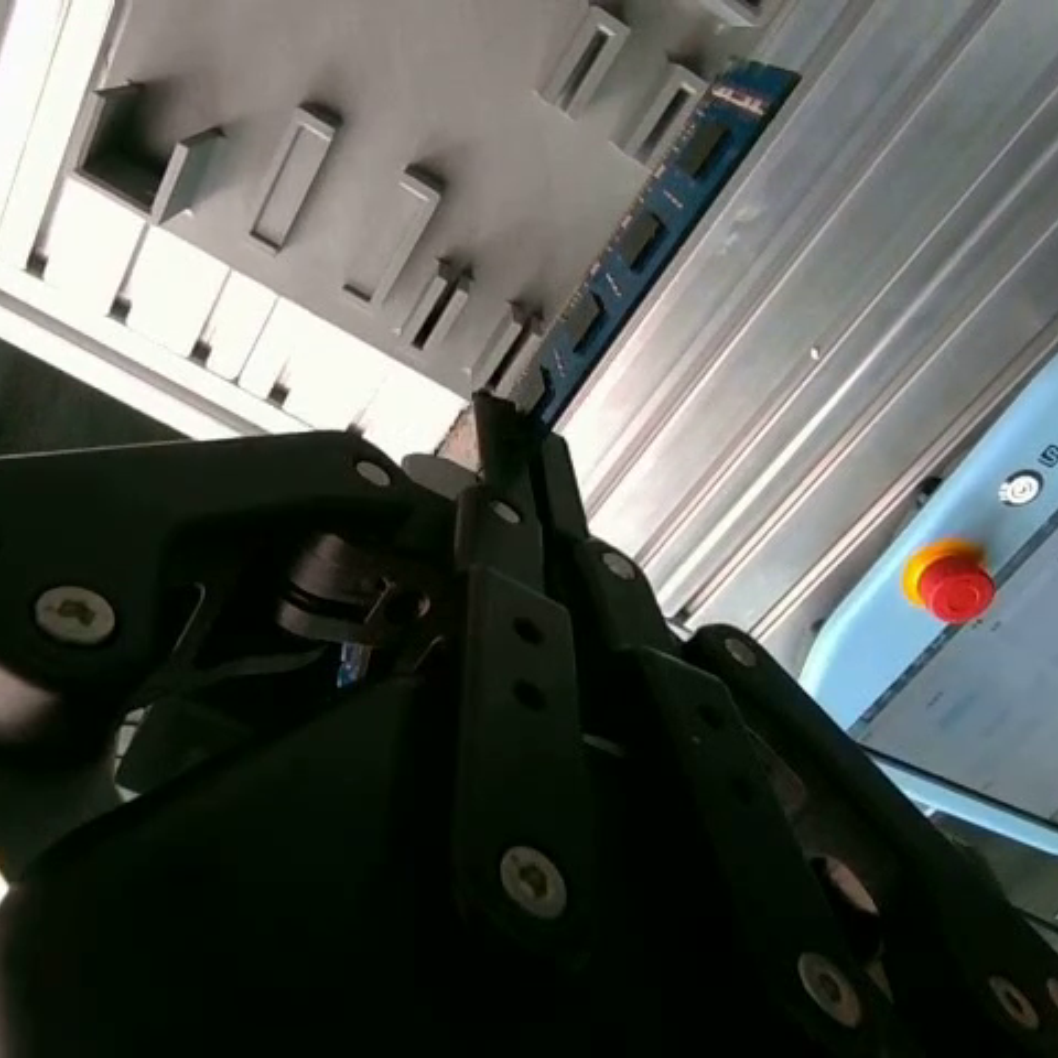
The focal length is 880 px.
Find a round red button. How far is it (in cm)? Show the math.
Position in the image: (957, 585)
Endpoints: (941, 557), (972, 618)
Apparent span = sqrt((972 - 941)**2 + (618 - 557)**2) = 68 px
Physical span ~ 3.0 cm
Distance = focal length * physical span / apparent span = 880 * 3.0 / 68 = 38.8 cm
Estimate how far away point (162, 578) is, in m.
0.085
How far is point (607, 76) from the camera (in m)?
0.330
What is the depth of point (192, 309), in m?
0.391
